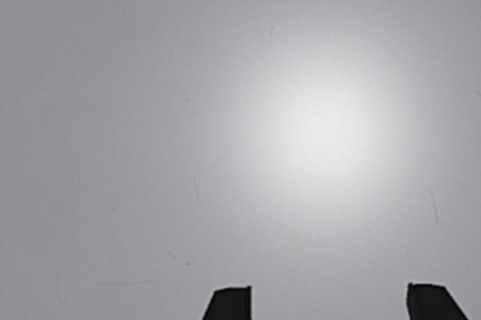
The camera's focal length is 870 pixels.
[request] How far off are the gripper fingertips from the point at column 319, row 275? Roughly is fine.
[reply] 327 millimeters
